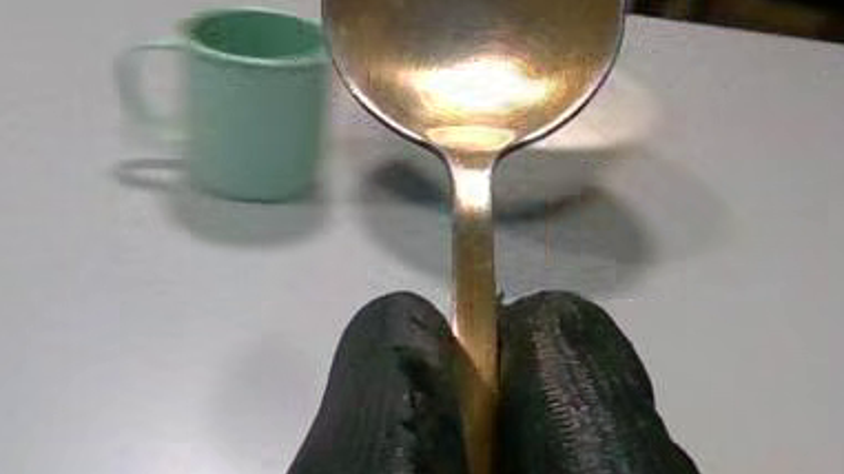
The real-world width of the mug is close to 9.9 centimetres.
The camera depth at the mug is 43.3 centimetres.
